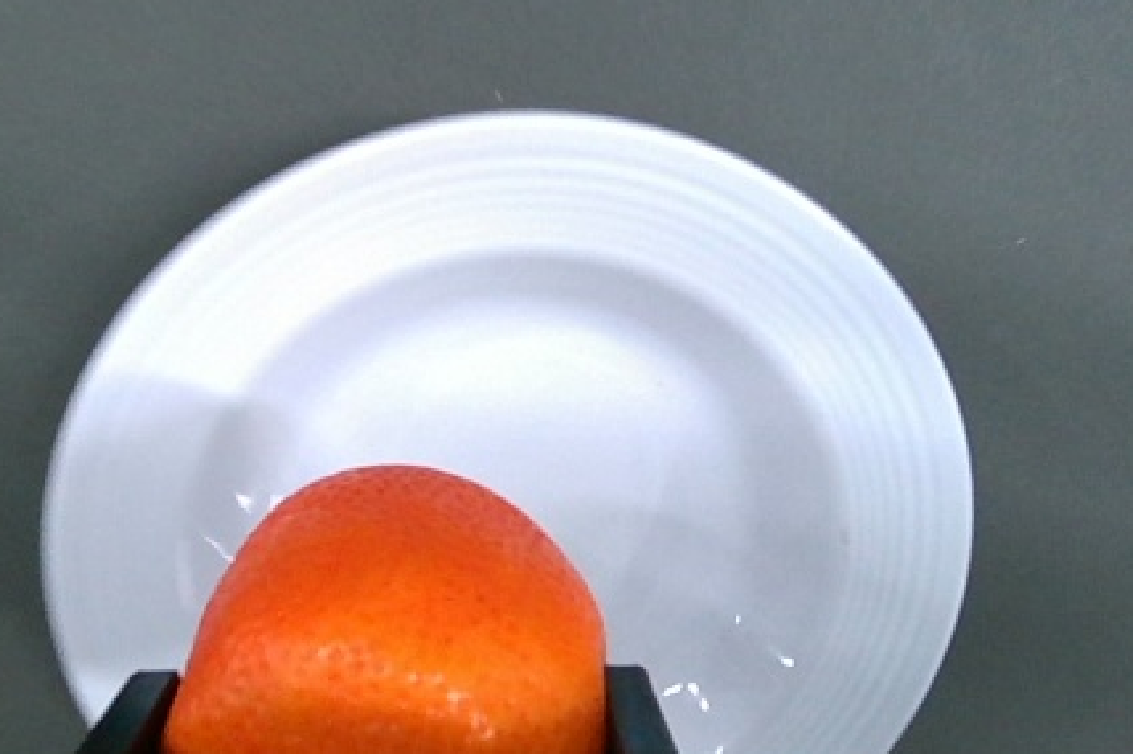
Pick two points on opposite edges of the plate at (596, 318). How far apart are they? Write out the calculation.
Physical span ≈ 21.1 cm
Opposite edges: (81, 378), (969, 509)
Span in pixels = √((969 − 81)² + (509 − 378)²) = 898 px
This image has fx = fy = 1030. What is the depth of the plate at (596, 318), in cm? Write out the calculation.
Distance from the camera = focal length × physical span / span in pixels = 1030 × 21.1 / 898 = 24.2 cm
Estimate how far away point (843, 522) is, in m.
0.254
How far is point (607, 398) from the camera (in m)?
0.257
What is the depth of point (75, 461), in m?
0.229
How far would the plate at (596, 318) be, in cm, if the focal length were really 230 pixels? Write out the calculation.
Distance from the camera = focal length × physical span / span in pixels = 230 × 21.1 / 898 = 5.4 cm
